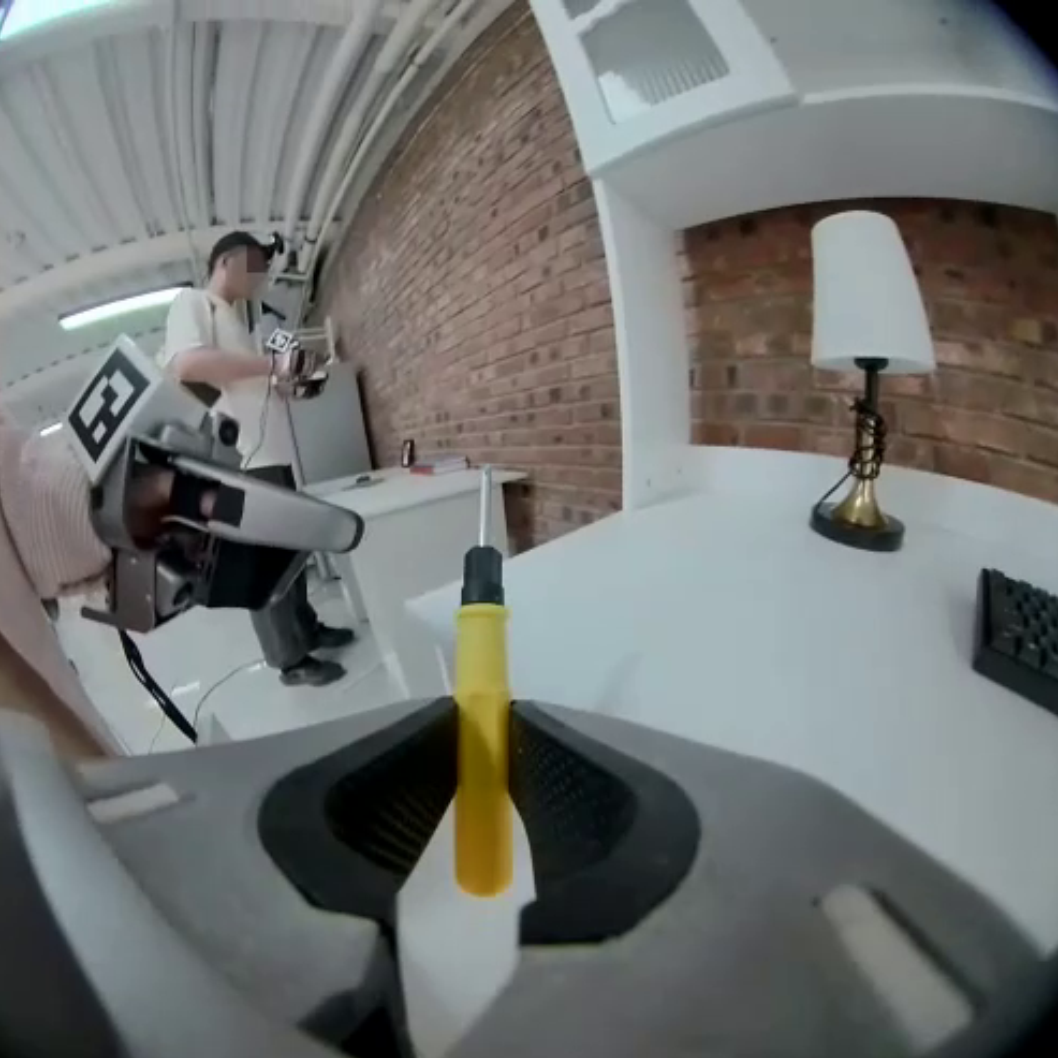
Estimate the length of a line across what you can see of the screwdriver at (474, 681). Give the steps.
True span ≈ 1.8 cm
Edges: (455, 681), (507, 681)
Apparent span = 507 - 455 = 52 px
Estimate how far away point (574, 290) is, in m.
0.703
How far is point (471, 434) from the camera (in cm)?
127.4
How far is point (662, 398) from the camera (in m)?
0.474
